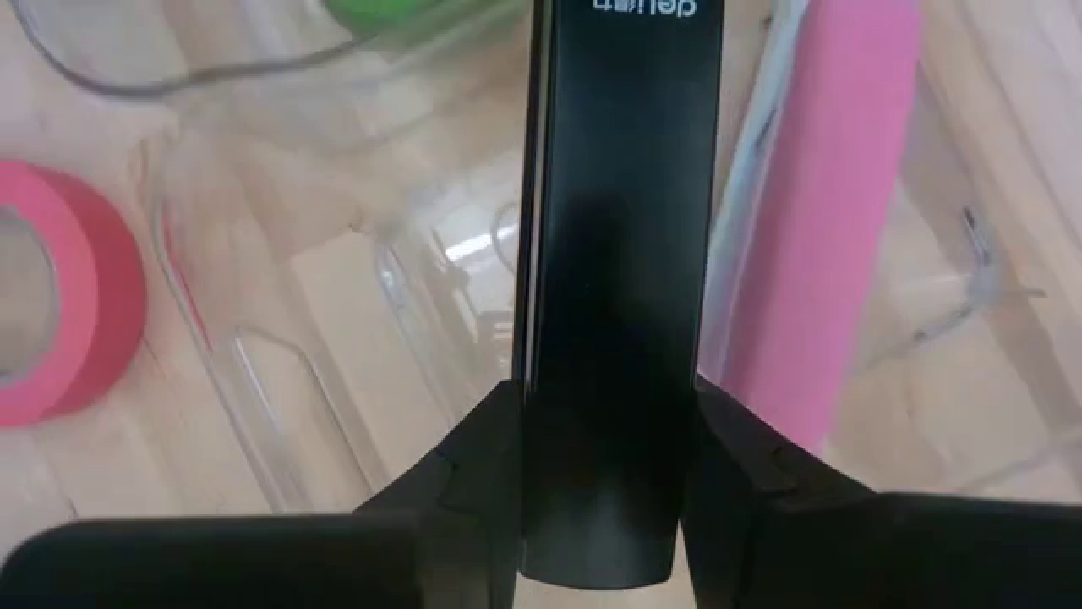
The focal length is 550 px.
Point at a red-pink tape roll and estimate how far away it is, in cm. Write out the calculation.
Location: (73, 220)
Edges: (73, 178), (73, 410)
Size in pixels = 410 - 178 = 232 px
Physical size ~ 10.1 cm
Distance = focal length * physical size / size in pixels = 550 * 10.1 / 232 = 23.9 cm
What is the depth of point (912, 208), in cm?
21.9
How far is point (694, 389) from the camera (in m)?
0.089
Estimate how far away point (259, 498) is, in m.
0.247
